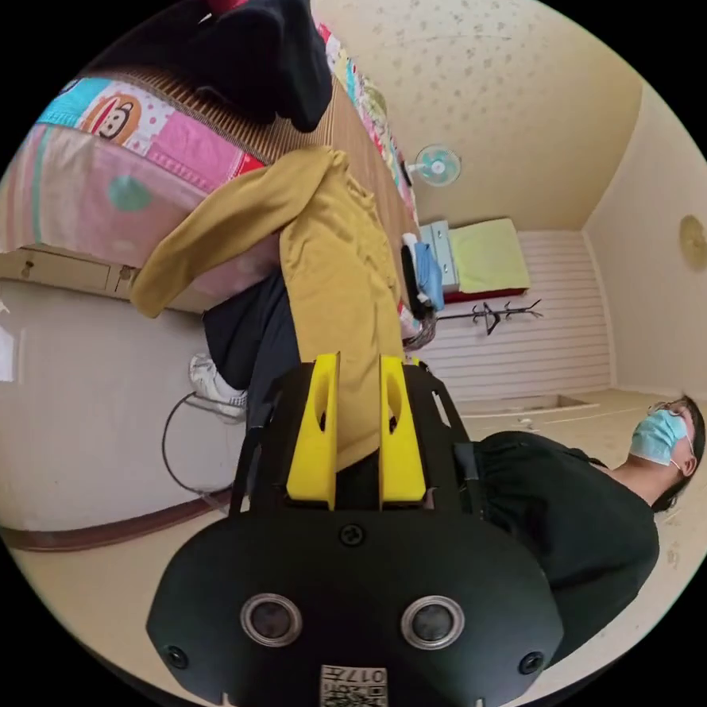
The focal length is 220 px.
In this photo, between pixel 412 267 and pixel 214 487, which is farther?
pixel 412 267

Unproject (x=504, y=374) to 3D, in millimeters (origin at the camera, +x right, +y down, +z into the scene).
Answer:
(2061, 277, 2642)

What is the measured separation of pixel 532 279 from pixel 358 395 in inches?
137.21

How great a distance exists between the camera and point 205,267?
0.319 m

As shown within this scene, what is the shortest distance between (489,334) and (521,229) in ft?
5.835

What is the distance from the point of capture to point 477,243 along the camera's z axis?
2530mm

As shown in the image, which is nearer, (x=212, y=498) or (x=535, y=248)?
(x=212, y=498)

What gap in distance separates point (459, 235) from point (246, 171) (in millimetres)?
3176

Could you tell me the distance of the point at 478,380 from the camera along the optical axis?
2.786 metres

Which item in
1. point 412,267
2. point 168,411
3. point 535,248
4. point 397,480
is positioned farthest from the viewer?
point 535,248

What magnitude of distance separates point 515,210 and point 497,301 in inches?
52.08

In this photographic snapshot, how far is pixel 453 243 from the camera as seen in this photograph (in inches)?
105.54

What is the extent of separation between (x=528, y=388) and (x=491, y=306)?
1.253 metres

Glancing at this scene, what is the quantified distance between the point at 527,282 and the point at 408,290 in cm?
226.6

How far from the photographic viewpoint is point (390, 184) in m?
1.108

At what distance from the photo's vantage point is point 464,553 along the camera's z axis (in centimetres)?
3.8

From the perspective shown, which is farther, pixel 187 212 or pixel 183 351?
pixel 183 351

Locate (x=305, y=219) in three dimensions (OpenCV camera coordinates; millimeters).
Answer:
(-89, -243, 366)

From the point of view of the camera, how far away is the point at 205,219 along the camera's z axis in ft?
0.782

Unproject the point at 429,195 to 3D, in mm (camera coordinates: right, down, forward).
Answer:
(881, -1903, 2215)

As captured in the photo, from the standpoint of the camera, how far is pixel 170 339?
0.724m

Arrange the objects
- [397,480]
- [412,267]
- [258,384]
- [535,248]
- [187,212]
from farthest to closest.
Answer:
[535,248]
[412,267]
[258,384]
[187,212]
[397,480]

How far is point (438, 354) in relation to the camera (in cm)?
302.5
